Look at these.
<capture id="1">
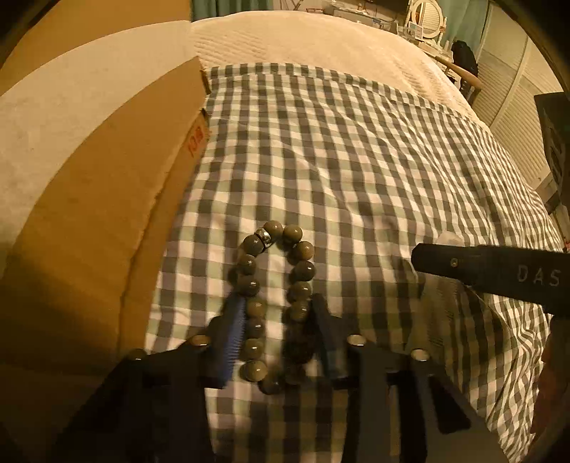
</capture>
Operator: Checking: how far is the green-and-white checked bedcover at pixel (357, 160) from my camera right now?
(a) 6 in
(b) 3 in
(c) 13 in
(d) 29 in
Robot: a
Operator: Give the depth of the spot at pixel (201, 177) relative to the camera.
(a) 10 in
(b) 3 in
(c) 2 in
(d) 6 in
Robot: d
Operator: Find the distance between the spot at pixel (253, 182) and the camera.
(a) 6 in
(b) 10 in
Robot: a
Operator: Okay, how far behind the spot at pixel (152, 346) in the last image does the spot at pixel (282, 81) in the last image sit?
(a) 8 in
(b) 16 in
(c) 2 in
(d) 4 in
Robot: d
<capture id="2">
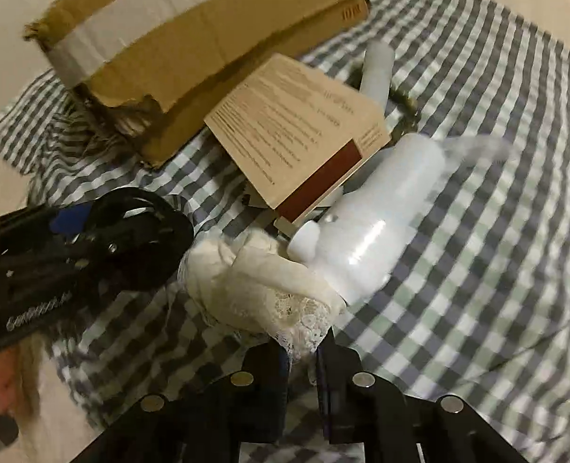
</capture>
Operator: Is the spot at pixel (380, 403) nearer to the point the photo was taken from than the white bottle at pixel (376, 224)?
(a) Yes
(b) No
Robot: a
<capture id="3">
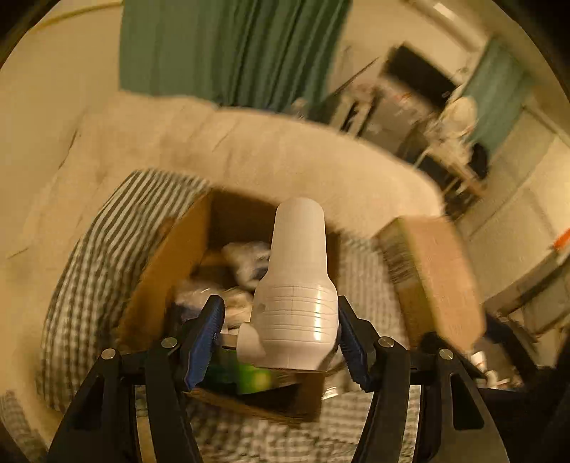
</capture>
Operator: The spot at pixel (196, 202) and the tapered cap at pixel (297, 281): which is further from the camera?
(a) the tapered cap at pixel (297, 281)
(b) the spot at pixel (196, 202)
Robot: b
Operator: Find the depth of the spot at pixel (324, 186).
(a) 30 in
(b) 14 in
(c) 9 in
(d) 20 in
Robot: d
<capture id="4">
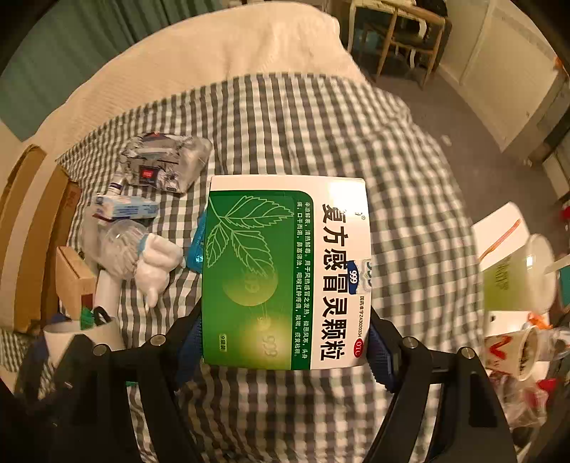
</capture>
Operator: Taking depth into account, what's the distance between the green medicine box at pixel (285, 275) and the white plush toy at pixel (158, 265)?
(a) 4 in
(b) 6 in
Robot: b
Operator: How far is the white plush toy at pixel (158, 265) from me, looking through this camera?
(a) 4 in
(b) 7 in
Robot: b
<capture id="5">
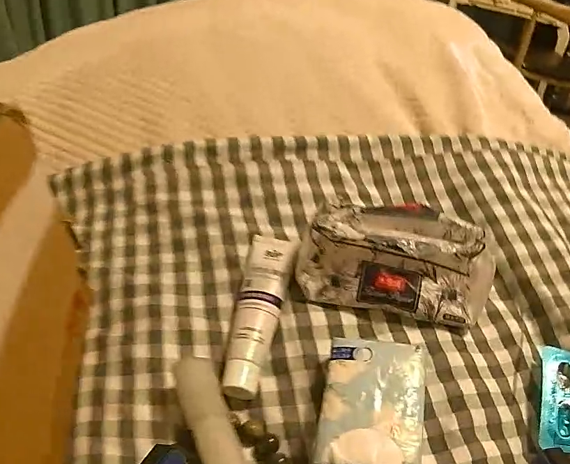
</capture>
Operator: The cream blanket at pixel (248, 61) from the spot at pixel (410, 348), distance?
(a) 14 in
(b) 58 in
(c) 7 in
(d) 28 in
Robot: a
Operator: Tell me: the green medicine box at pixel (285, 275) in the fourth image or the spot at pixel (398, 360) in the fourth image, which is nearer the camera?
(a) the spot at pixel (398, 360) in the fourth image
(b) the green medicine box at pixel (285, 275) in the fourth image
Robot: a
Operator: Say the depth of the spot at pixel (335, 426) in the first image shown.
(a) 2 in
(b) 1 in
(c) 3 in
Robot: c
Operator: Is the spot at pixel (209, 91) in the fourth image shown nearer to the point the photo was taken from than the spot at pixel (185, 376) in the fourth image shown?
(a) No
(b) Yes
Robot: a
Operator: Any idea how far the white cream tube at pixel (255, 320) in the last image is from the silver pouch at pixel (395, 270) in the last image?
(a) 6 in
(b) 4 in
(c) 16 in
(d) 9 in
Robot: b
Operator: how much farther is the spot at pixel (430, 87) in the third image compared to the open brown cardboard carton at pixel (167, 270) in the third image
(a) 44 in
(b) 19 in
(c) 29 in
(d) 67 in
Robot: a
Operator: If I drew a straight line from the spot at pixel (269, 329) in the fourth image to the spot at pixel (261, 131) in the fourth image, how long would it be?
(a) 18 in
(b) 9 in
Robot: b
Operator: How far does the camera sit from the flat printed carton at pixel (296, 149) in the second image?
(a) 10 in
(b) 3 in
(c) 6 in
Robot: c
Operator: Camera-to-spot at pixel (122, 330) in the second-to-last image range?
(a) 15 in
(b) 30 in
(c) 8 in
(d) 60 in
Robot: c
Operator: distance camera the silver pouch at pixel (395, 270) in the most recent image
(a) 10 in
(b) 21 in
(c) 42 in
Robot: a
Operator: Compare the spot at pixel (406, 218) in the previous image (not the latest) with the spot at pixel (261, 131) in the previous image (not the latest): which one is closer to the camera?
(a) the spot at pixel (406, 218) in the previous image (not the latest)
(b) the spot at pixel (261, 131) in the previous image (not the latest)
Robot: a
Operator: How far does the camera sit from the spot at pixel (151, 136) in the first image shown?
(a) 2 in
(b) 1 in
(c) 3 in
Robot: c
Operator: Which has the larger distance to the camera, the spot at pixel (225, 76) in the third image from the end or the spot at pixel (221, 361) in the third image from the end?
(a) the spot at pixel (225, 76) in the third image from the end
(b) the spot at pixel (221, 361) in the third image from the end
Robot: a
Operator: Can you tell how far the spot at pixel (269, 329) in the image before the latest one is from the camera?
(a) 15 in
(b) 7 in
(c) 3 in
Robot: c
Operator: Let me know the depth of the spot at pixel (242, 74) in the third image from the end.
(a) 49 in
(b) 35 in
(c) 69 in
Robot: c
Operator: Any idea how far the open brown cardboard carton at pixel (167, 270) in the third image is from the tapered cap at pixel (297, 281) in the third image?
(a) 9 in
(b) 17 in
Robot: a
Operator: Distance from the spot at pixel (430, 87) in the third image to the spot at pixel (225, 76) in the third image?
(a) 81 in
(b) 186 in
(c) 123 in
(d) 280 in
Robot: a
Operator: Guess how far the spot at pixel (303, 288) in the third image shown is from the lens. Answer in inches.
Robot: 4 in
